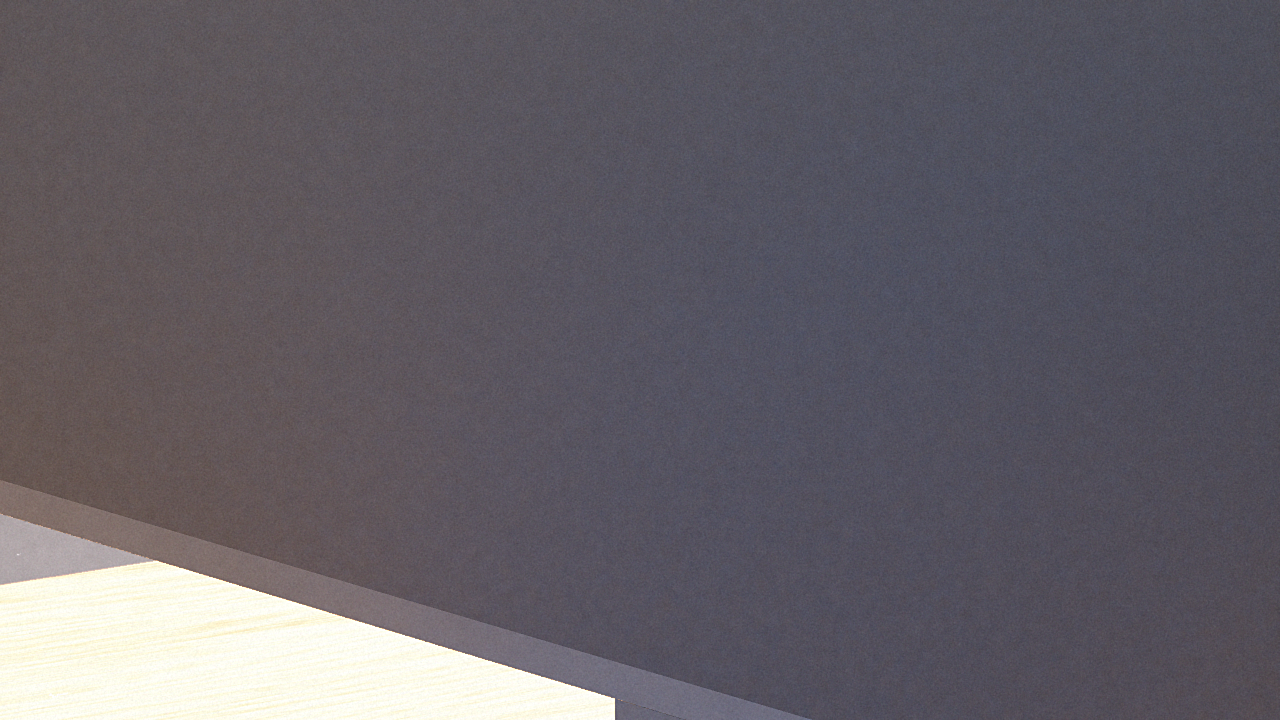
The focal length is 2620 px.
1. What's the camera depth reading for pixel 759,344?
Roughly 54.7 centimeters.
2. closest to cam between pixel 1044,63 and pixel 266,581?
Pixel 1044,63.
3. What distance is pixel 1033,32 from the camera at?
Roughly 48.8 centimeters.
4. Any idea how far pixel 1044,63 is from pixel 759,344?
Roughly 9.2 centimeters.
